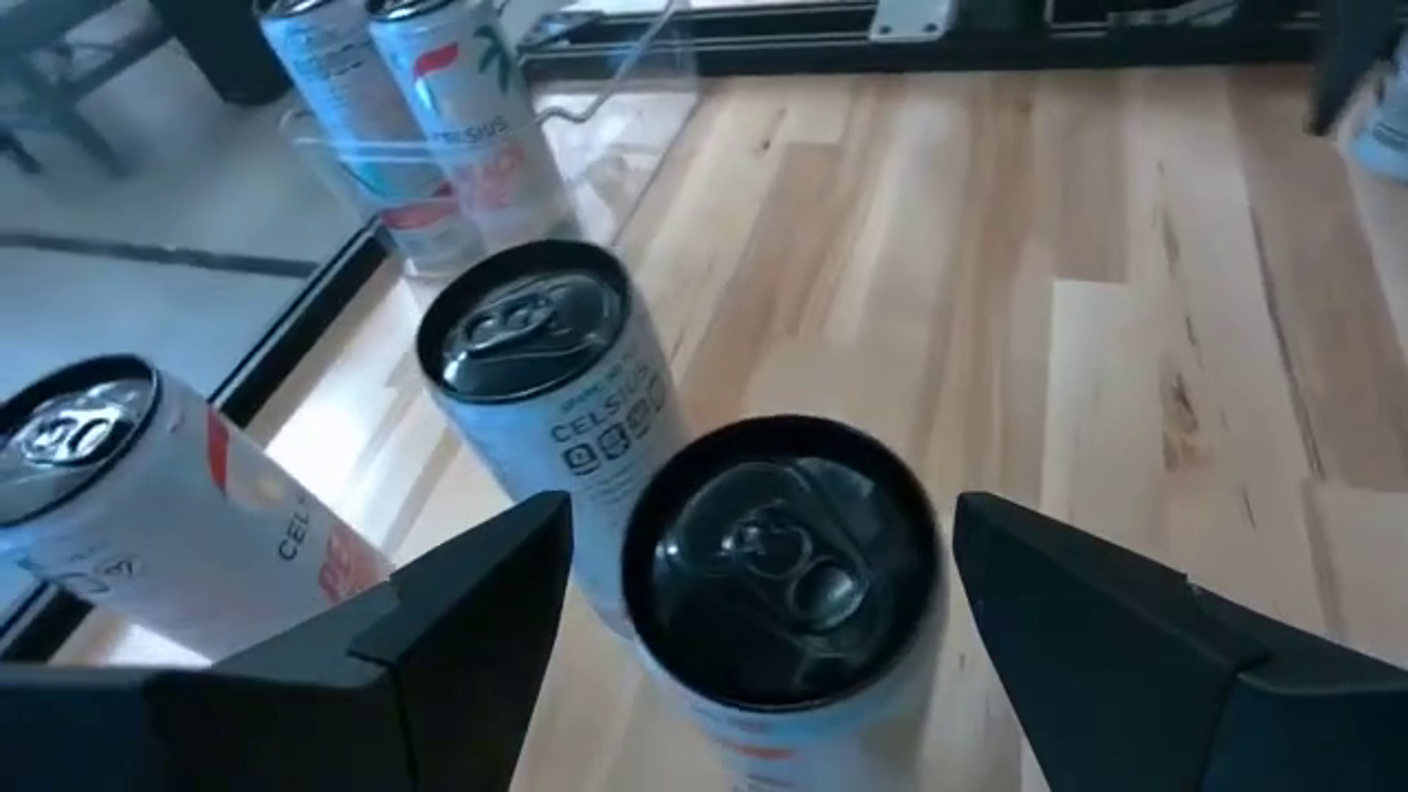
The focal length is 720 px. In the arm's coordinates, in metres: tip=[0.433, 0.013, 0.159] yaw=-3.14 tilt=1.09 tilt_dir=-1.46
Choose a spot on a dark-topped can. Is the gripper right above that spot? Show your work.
Dark-topped can: at (784, 548)
Spot straight below the gripper: (783, 560)
Gap right in the image ≈ 0.000 m
Gap up in the image ≈ 0.002 m
Image right, in the arm's axes = (cos(yaw), sin(yaw)) = (cos(-3.14), sin(-3.14)) = (-1.000, -0.002)
Image up, in the arm's axes = (-sin(yaw), cos(yaw)) = (0.002, -1.000)
Move = gap right × image right + gap up × image up = 0.000 × (-1.000, -0.002) + 0.002 × (0.002, -1.000) = (0.000, -0.002) m
Target = tip + move = (0.433, 0.013) + (0.000, -0.002) = (0.433, 0.011) m
Distance to move = √(0.000² + (-0.002)²) = 0.002 m
Lined up (within 0.02 m)? 0.002 < 0.02, so yes
